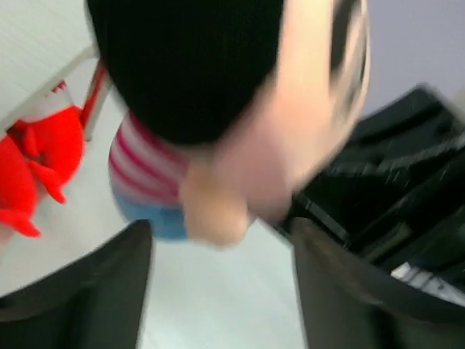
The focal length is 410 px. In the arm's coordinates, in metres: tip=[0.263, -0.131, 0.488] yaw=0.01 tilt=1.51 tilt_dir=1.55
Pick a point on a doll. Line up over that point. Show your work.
Doll: at (231, 30)
Going straight down, the gripper lands at: (131, 323)
Offset right in the image ≈ -0.023 m, after correcting for the viewing angle (in raw pixels, the point is right of the landing spot)
Offset up in the image ≈ 0.031 m
Image right, in the arm's axes = (cos(yaw), sin(yaw)) = (cos(0.01), sin(0.01)) = (1.000, 0.010)
Image up, in the arm's axes = (-sin(yaw), cos(yaw)) = (-0.010, 1.000)
Move = offset right × image right + offset up × image up = -0.023 × (1.000, 0.010) + 0.031 × (-0.010, 1.000) = (-0.023, 0.031) m
New position = tip + move = (0.263, -0.131) + (-0.023, 0.031) = (0.240, -0.100) m
Length of the move = √((-0.023)² + 0.031²) = 0.039 m
Lined up before moving (within 0.02 m)? 0.039 ≥ 0.02, so no
